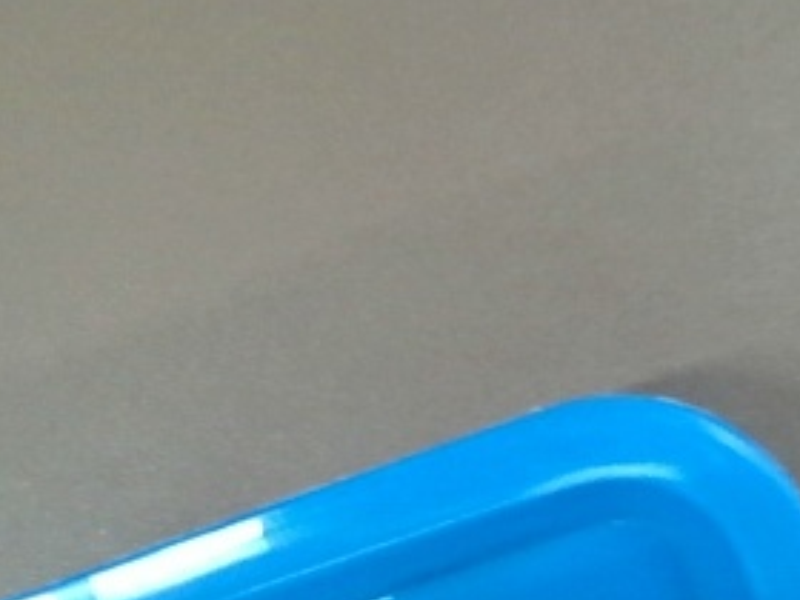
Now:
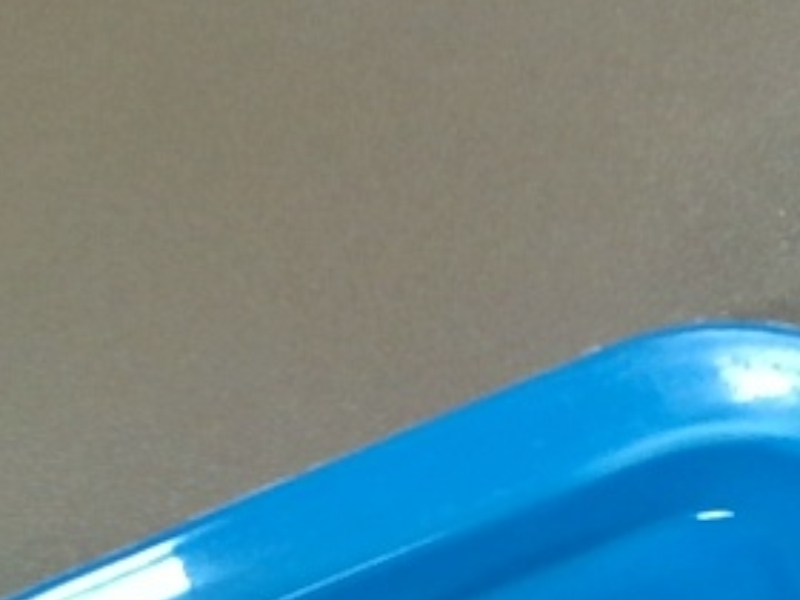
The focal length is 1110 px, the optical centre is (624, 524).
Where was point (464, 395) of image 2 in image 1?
[460, 423]
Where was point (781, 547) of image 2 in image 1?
[683, 549]
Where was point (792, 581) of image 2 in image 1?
[691, 574]
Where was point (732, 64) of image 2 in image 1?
[669, 189]
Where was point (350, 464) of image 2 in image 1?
[367, 479]
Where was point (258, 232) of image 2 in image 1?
[318, 295]
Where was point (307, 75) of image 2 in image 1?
[358, 182]
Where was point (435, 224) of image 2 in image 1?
[446, 296]
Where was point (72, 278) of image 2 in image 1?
[183, 320]
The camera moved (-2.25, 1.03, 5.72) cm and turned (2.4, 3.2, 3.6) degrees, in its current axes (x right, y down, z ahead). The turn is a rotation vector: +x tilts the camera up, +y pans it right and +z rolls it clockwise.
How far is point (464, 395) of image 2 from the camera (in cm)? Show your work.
Match in image 1: (460, 423)
Lens distortion: small
Corrected for the turn = (460, 423) rotated by (-2.4, -3.2, -3.6) degrees = (392, 481)
Disparity in y = 481 - 395 = 86 px
Pixels from centre = 481 - 524 = -43 px
Depth = (focal length · move down - pixels from centre · move ahead) / disparity = (1110 · 1.03 - (-43) · 5.72) / 86 = (1143.3 - (-245.96)) / 86 = 1389.26 / 86 = 16.2 cm
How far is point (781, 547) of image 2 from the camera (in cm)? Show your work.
Match in image 1: (683, 549)
Lens distortion: small
Corrected for the turn = (683, 549) rotated by (-2.4, -3.2, -3.6) degrees = (624, 594)
Disparity in x = 624 - 781 = -157 px
Pixels from centre = 624 - 624 = 0 px
Depth = (focal length · move right - pixels from centre · move ahead) / disparity = (1110 · (-2.25) - 0 · 5.72) / (-157) = (-2497.5 - 0) / (-157) = -2497.5 / (-157) = 15.9 cm
